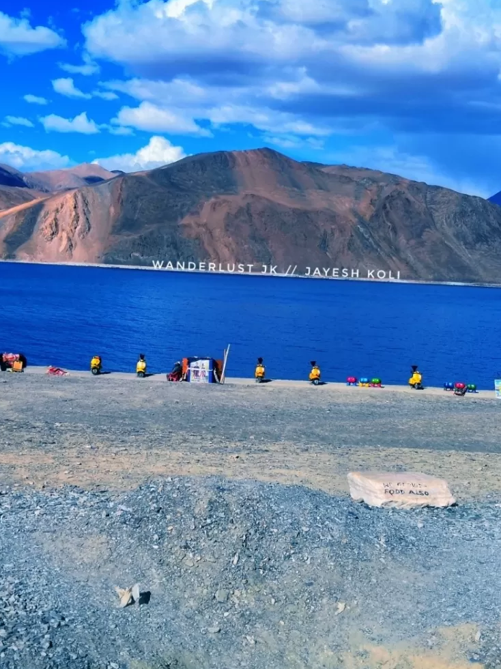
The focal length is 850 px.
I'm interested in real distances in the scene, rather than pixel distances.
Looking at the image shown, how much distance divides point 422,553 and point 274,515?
8.46 feet

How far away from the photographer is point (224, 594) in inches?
502

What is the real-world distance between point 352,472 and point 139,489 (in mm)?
4901

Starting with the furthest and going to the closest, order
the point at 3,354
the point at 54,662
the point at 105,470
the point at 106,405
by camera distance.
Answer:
1. the point at 3,354
2. the point at 106,405
3. the point at 105,470
4. the point at 54,662

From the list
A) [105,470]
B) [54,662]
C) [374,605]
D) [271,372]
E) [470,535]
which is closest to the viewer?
[54,662]

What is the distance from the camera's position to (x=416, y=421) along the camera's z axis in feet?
95.5

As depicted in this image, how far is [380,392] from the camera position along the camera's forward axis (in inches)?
1402

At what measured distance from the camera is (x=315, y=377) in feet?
121

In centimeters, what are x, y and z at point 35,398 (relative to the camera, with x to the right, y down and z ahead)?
(-740, 220, 2990)

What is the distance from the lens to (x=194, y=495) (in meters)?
15.1

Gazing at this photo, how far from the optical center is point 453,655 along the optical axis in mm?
11301

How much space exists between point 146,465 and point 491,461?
9.35 meters

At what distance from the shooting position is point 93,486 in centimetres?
1790

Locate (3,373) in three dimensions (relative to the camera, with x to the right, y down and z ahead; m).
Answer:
(-10.15, 1.58, 35.65)

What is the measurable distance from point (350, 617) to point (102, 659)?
3.60m

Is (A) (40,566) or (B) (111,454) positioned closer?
(A) (40,566)

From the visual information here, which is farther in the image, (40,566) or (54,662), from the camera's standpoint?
(40,566)

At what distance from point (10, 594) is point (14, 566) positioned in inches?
40.3

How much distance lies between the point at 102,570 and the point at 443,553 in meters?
5.78

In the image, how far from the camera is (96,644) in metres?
10.9

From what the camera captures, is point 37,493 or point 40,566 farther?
point 37,493

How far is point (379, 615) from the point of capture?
486 inches

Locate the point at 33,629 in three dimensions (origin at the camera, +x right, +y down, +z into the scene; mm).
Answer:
(-2701, 3670, 10947)
